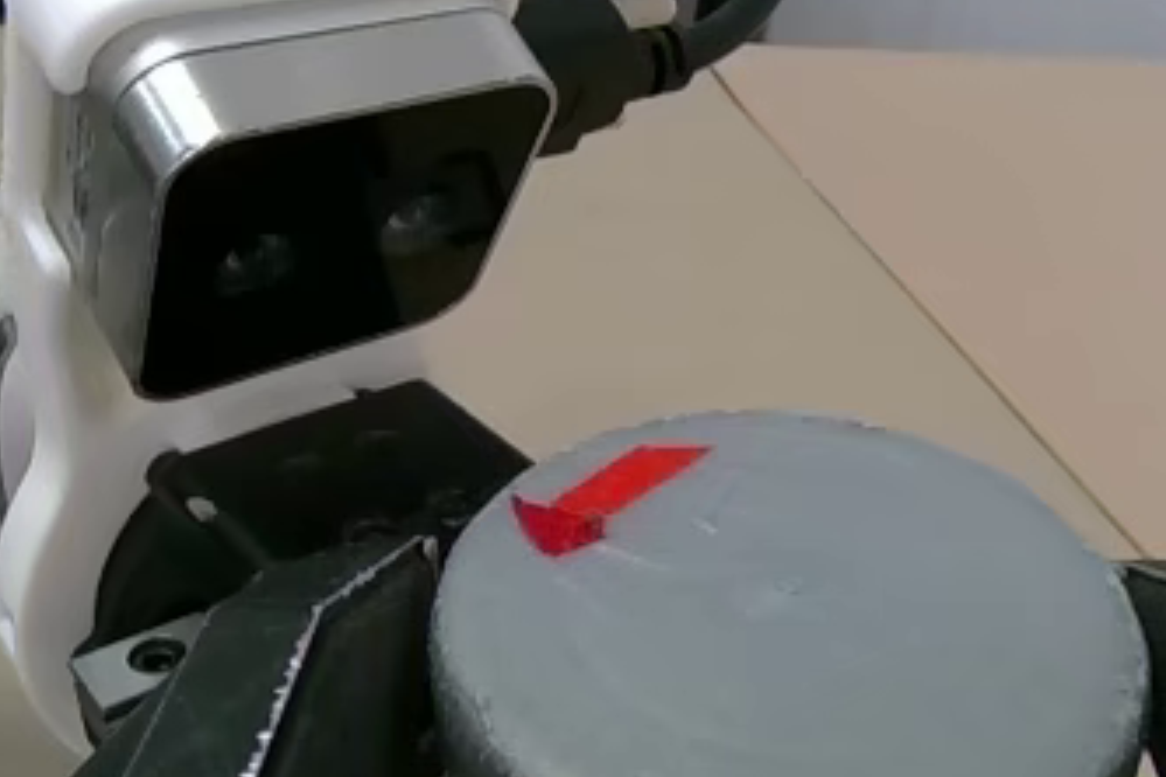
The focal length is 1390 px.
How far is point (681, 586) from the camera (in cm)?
9.6
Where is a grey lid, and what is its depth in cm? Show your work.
Location: (810, 722)
Endpoints: (435, 682), (1141, 705)
Size in pixels = √((1141 − 435)² + (705 − 682)²) = 706 px
Actual size ≈ 4.6 cm
Distance = focal length × actual size ÷ size in pixels = 1390 × 4.6 ÷ 706 = 9.1 cm
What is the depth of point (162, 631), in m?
0.153
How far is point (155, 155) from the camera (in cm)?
11.8
